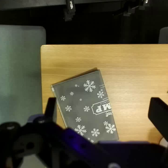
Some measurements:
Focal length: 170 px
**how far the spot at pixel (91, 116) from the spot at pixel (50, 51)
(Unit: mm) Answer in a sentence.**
The 3D distance between the spot at pixel (91, 116) and the spot at pixel (50, 51) comes to 273 millimetres.

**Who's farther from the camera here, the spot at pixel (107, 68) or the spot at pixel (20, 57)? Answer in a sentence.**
When the spot at pixel (107, 68) and the spot at pixel (20, 57) are compared by camera distance, the farther is the spot at pixel (20, 57).

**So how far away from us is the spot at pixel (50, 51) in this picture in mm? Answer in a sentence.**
Along the camera's viewing axis, the spot at pixel (50, 51) is 556 millimetres out.

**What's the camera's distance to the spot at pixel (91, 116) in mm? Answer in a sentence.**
From the viewpoint of this photo, the spot at pixel (91, 116) is 628 millimetres away.

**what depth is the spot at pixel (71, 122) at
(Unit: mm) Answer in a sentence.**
The spot at pixel (71, 122) appears at a camera distance of 626 millimetres.

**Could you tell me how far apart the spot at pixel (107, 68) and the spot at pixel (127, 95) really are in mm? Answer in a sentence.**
The distance separating the spot at pixel (107, 68) and the spot at pixel (127, 95) is roughly 130 millimetres.

